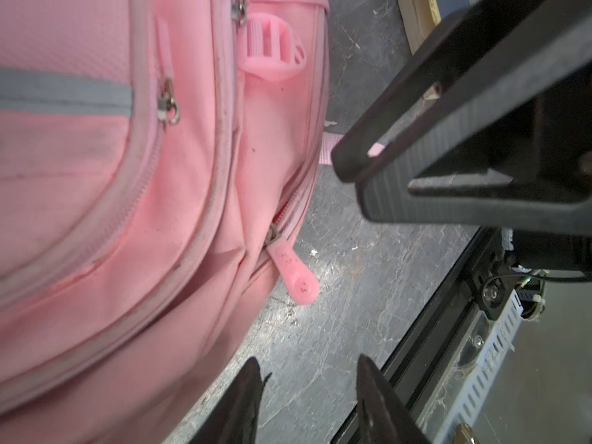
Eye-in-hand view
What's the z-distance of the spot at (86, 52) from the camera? 82 millimeters
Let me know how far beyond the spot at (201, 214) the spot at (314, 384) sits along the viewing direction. 84 millimeters
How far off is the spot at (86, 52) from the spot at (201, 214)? 57 millimeters
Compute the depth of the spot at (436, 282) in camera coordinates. 246 millimeters
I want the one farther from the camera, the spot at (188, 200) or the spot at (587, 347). the spot at (587, 347)
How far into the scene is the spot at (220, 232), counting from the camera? 100 millimeters
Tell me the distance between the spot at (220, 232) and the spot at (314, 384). 142 millimeters
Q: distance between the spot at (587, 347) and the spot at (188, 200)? 621 millimeters
